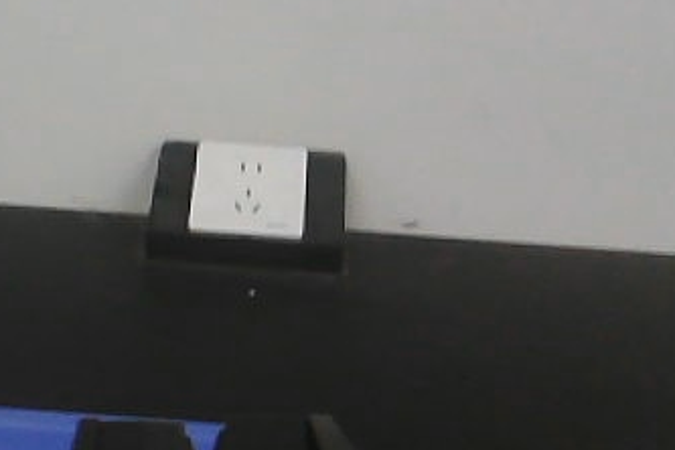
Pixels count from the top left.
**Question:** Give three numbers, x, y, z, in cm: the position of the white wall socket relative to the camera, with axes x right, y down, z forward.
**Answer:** 3.6, -3.0, 77.3

